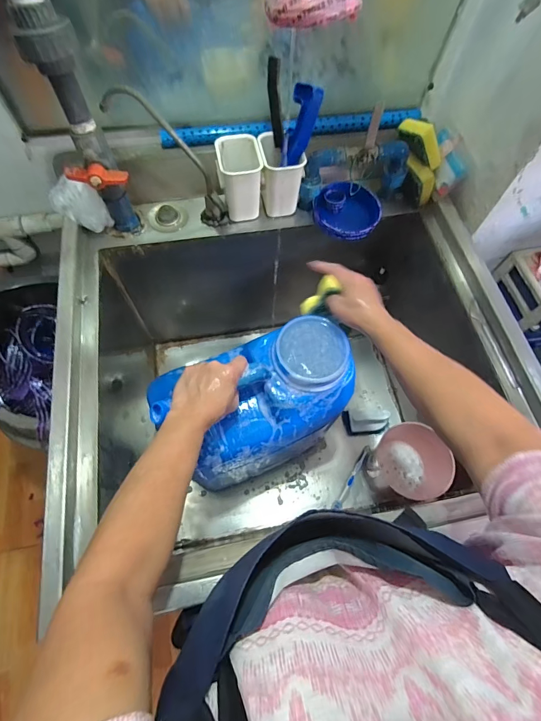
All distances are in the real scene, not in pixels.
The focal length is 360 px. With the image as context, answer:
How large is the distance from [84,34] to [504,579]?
2.831 ft

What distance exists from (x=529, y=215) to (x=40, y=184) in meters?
0.923

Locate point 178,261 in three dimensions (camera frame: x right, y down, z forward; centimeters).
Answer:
(-23.7, -25.8, 93.6)

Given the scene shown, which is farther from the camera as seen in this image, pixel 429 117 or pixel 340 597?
pixel 429 117

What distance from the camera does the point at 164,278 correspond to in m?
0.951

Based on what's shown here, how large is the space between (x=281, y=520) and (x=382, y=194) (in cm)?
73.4

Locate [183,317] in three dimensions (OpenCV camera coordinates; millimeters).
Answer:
(-240, -120, 1003)

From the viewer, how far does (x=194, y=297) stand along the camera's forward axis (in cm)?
98.9

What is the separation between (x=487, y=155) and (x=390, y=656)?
28.28 inches

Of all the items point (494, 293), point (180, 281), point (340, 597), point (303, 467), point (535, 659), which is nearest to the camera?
point (535, 659)

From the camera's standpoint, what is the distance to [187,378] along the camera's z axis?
489 mm

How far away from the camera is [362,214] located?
0.692 metres

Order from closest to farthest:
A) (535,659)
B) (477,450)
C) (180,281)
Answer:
(535,659), (477,450), (180,281)

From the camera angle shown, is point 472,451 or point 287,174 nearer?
point 472,451

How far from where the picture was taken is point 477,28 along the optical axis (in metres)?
0.563

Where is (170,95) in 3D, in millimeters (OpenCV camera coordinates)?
(-166, -439, 599)

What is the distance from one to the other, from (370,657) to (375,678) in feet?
0.055

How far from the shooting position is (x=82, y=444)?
506mm

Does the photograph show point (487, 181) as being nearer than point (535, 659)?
No

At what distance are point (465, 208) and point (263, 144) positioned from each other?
391 millimetres

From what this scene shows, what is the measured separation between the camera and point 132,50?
54.9cm

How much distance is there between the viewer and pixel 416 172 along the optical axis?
662 mm

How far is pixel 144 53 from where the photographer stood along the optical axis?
0.549 m
